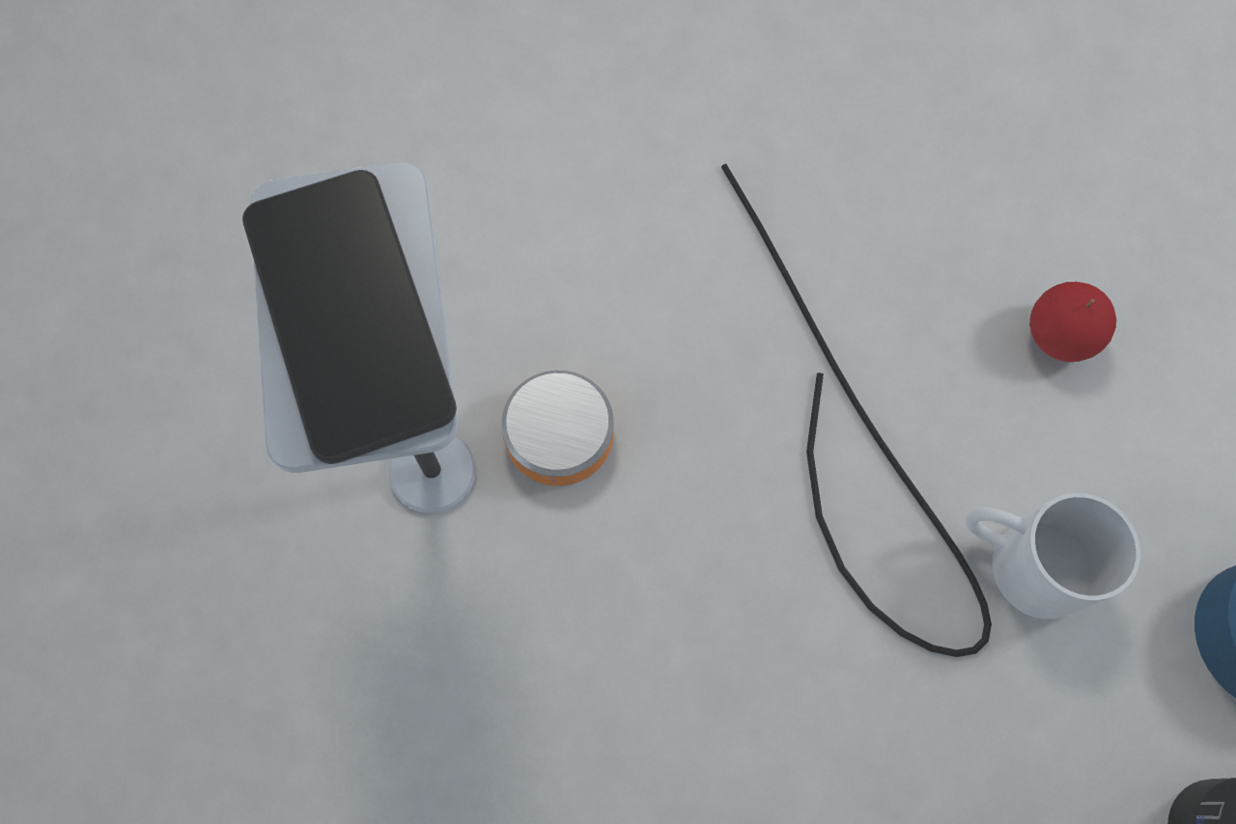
Looking at this photo, would you say the phone located at (348, 316) is nearer to the camera than the mug located at (1065, 548)? Answer yes or no. yes
Tell me the distance from the viewpoint to the spot at pixel (1051, 209). Give it in inches. 37.3
Looking at this photo, what's the depth of the can located at (558, 427) (inches)? 33.1
Distance of the spot at pixel (1059, 569) from the lens (inches)? 33.1
